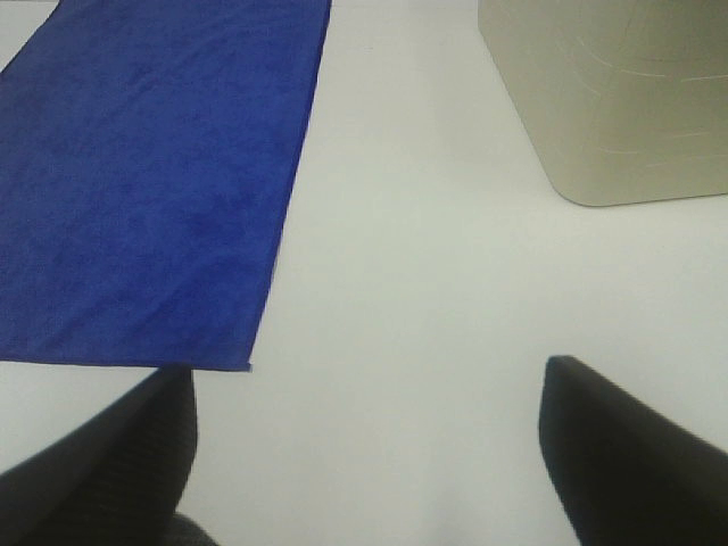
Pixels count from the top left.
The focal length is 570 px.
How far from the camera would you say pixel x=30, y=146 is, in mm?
487
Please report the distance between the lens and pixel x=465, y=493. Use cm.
31.1
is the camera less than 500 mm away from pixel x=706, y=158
yes
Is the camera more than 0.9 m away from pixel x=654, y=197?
no
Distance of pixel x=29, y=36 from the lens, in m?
0.580
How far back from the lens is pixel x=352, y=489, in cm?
31.7
